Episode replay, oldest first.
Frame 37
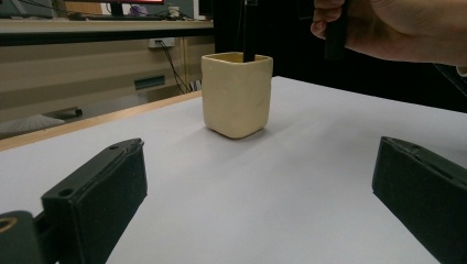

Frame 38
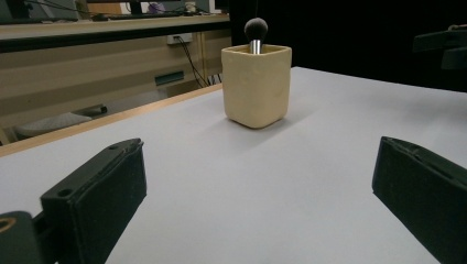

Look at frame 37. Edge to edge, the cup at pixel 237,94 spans 99 millimetres.
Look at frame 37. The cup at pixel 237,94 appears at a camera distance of 310 millimetres.
